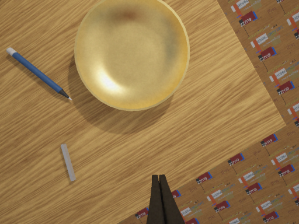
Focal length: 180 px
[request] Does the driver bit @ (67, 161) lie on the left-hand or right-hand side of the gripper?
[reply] Left, as far as I can tell.
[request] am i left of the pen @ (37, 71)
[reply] No
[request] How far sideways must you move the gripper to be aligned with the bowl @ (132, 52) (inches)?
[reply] About 1.2 inches left.
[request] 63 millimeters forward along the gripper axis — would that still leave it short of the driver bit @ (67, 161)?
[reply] Yes
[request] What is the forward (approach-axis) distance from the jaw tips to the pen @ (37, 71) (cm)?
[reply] 12.6 centimeters ahead.
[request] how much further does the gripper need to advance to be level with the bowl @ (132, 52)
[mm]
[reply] Close to 127 millimeters.
